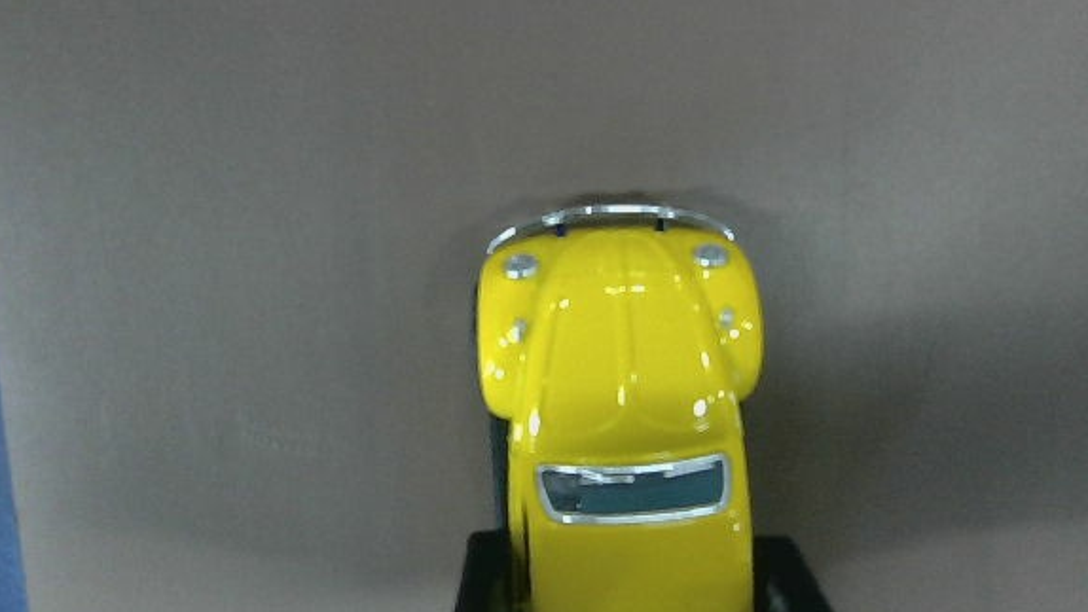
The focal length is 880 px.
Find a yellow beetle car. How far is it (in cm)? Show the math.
Pixel: (618, 311)
Edge pixels: (507, 464), (745, 464)
Apparent size = 745 - 507 = 238 px
Physical size ~ 3.6 cm
Depth = focal length * physical size / apparent size = 880 * 3.6 / 238 = 13.3 cm
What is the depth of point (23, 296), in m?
0.15
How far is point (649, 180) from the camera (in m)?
0.16
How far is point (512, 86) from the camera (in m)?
0.15
